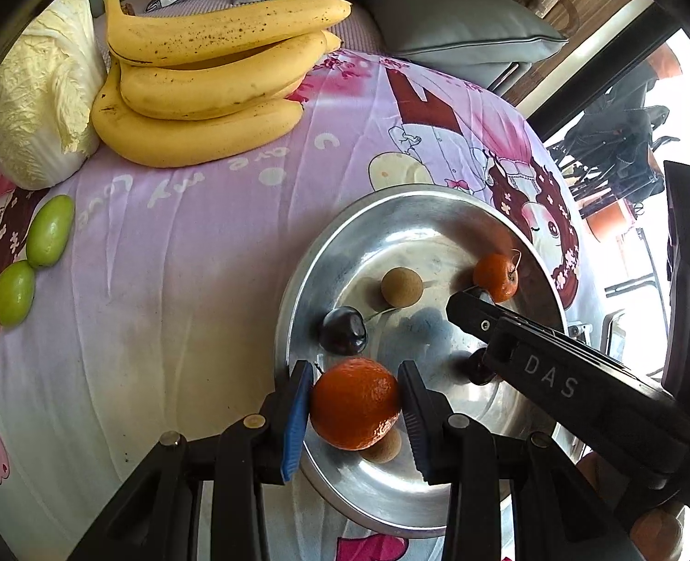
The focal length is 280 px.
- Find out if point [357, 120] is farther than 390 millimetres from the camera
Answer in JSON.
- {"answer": false}
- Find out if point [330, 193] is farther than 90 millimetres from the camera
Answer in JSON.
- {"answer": true}
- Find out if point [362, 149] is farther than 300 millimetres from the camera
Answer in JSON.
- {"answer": false}
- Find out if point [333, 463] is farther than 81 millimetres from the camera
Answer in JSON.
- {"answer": true}
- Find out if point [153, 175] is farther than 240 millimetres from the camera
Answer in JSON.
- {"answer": false}
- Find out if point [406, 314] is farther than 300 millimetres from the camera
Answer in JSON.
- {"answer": false}
